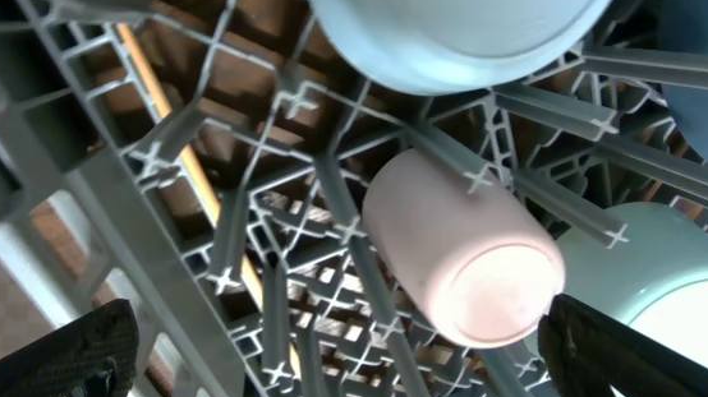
Estimate the distance from the camera to the wooden stick. [mm]
218 millimetres.

Suppose you drive the end effector forward by 80 millimetres. Would you still come up short of the pink cup?
Nope.

Is the target, the wooden stick, left or right of where the fingers are?
Left.

Please report the left/right offset of the pink cup from the gripper. [mm]
Right 50 millimetres.

